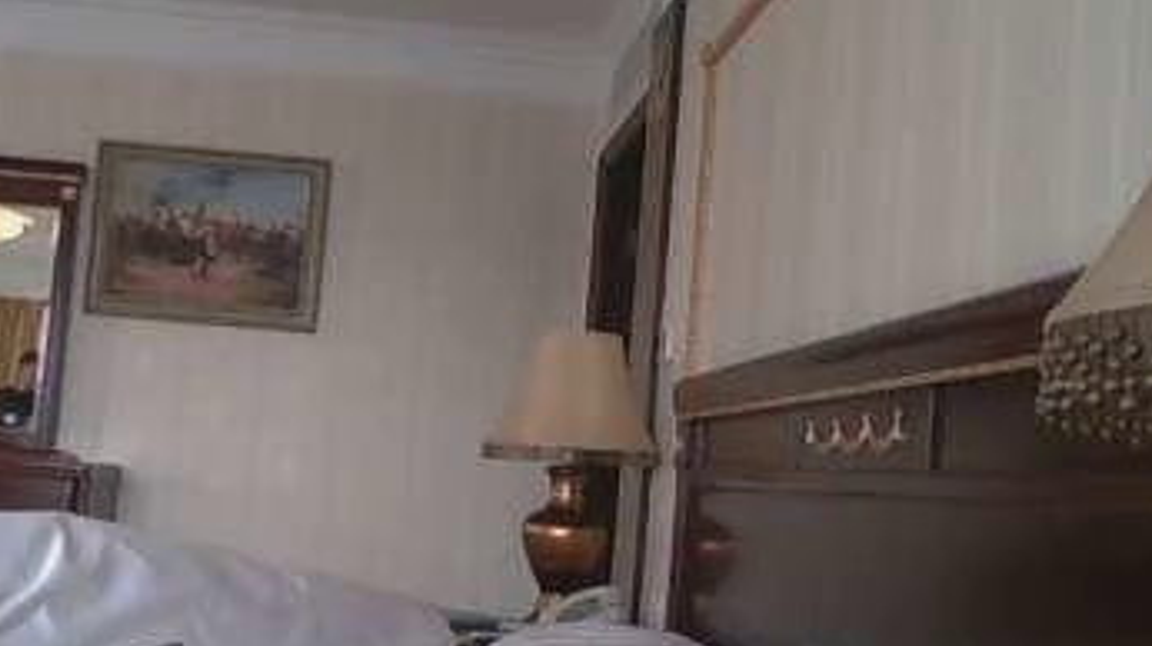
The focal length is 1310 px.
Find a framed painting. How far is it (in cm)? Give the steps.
Pixel: (208, 238)
Edge pixels: (98, 227), (320, 246)
Size in the image = sqrt((320 - 98)^2 + (246 - 227)^2) = 223 px
Actual size: about 74.8 cm
Distance = focal length * actual size / size in the image = 1310 * 74.8 / 223 = 439.4 cm
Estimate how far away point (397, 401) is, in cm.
439.4
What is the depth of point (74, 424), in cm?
433.9
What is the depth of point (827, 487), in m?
1.85
